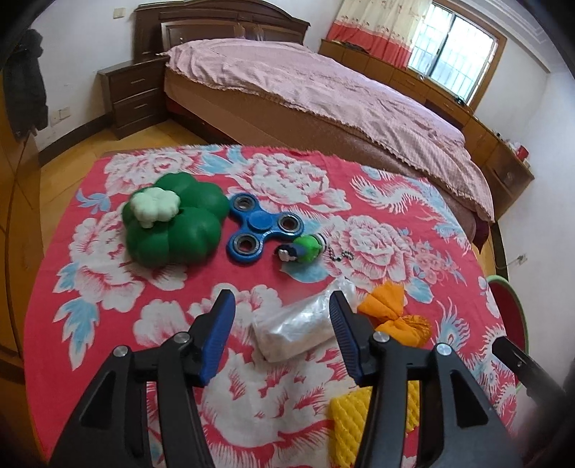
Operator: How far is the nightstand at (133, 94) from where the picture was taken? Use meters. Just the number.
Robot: 0.935
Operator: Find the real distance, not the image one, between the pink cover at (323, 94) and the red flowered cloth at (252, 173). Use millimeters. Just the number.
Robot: 731
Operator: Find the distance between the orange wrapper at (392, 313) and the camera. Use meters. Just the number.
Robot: 0.153
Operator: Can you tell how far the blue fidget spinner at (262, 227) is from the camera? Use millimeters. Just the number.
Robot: 185
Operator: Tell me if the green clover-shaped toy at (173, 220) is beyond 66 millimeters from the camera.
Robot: yep
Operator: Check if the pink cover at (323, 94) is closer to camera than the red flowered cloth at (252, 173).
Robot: nope
